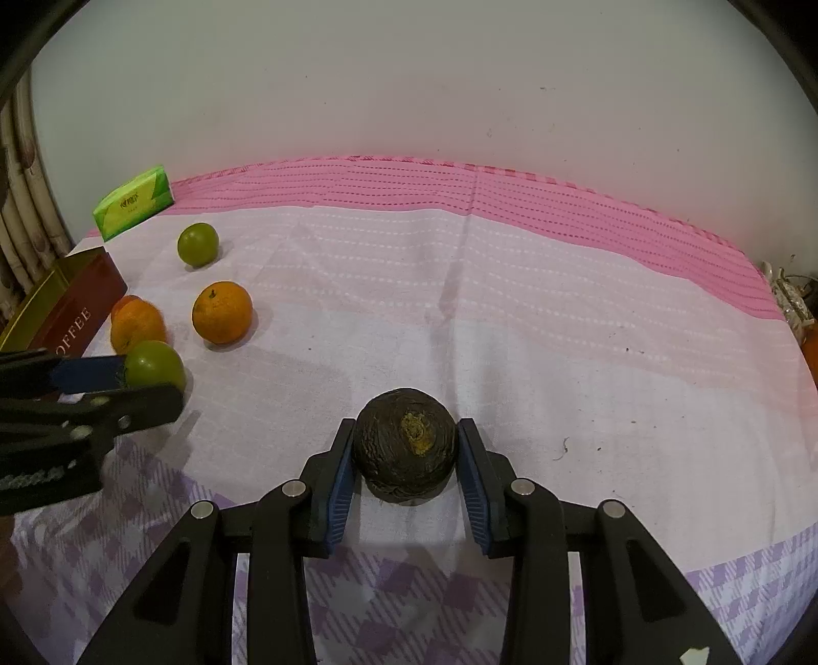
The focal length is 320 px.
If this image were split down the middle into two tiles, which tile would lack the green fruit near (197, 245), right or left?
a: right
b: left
a
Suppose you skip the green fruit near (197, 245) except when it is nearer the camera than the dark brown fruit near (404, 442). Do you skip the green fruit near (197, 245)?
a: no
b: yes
b
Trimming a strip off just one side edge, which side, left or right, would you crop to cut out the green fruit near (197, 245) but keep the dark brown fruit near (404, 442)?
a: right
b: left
b
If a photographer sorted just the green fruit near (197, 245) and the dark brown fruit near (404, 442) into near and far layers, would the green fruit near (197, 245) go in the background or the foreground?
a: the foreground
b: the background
b
